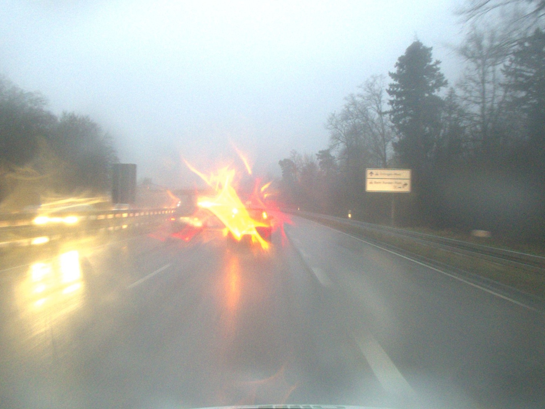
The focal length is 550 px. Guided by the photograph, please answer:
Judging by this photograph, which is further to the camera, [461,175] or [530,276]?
[461,175]

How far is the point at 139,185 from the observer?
94.6 feet

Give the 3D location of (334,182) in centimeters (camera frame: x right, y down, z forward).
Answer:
(489, -163, 4353)

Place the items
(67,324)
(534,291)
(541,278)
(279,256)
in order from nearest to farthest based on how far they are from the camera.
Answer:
(67,324)
(534,291)
(541,278)
(279,256)

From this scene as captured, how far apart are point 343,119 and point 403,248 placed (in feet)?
35.2

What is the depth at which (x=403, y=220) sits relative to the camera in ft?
141

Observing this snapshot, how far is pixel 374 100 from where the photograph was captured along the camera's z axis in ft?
140

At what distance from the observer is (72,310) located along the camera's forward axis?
786 cm

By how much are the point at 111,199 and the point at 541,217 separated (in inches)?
840

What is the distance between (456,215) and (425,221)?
2.35 metres

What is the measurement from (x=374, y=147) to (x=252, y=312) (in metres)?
36.9

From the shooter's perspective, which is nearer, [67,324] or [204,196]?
[67,324]

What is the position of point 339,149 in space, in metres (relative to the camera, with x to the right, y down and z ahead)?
(5.27, -4.17, 43.41)

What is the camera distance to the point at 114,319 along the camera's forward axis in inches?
281

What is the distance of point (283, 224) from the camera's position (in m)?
19.0

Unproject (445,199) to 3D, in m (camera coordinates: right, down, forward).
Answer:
(13.30, -0.34, 42.38)

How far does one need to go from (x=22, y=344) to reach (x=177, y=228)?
2202 cm

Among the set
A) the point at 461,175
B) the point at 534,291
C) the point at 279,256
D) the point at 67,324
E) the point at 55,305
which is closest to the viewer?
the point at 67,324

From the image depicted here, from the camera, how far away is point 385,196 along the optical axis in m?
43.2

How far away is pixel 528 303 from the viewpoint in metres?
9.55

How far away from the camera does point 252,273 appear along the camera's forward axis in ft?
62.0

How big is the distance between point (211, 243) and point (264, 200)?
2319 millimetres

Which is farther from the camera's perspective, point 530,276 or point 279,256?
point 279,256
